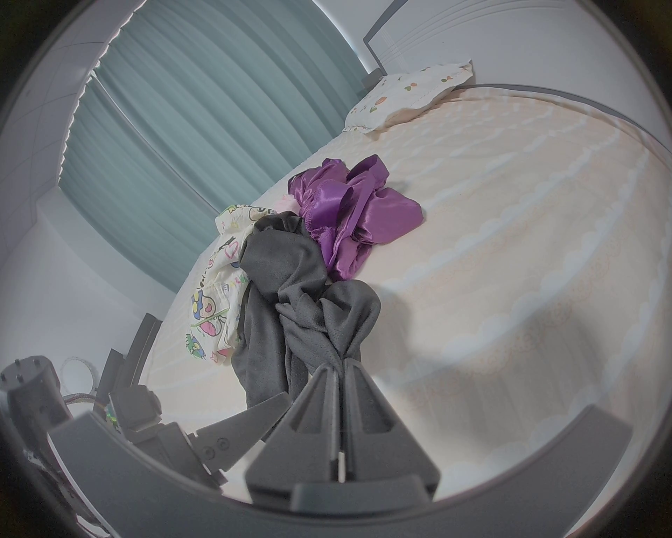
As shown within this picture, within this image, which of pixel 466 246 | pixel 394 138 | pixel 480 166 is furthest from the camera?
pixel 394 138

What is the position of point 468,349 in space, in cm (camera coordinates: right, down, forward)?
(8.8, 5.3, 9.8)

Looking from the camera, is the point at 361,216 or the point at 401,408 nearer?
the point at 401,408

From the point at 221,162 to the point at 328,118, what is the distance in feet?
3.08

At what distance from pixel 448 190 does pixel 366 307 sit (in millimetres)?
185

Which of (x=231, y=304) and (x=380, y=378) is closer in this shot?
(x=380, y=378)

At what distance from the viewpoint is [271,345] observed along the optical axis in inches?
6.72

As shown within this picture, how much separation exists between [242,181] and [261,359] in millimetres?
1633

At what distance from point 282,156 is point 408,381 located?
5.294 feet

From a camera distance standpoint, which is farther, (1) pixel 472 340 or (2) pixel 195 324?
(2) pixel 195 324

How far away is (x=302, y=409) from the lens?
0.176 ft

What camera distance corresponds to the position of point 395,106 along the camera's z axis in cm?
42.0

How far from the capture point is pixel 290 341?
0.476ft

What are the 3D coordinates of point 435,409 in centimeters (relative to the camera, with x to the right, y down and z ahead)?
(6.3, 8.9, 8.8)

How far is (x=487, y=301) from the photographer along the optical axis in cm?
10.8

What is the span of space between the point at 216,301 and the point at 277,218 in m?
0.13

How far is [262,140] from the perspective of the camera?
1180 mm

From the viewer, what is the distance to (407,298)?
149 mm

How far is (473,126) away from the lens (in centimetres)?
24.1

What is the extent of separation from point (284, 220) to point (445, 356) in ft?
0.69

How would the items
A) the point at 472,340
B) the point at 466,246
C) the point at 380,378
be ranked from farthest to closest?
the point at 466,246
the point at 380,378
the point at 472,340

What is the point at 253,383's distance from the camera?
156 millimetres

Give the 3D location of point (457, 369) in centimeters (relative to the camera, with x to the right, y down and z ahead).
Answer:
(7.9, 6.6, 9.5)
